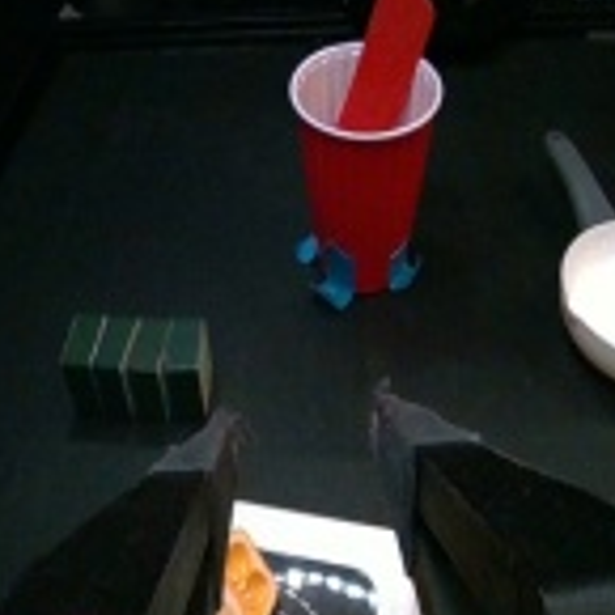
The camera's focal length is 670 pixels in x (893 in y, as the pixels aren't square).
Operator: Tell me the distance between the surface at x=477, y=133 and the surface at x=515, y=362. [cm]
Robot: About 19.6 centimetres apart.
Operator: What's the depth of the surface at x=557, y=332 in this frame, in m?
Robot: The depth is 0.406 metres.
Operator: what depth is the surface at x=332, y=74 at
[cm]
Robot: The depth is 43.9 centimetres.
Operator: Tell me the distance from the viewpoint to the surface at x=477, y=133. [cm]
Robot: I'd estimate 54.1 centimetres.
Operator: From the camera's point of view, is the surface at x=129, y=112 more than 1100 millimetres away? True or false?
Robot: False
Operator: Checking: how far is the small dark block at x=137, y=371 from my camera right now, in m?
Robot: About 0.361 metres.
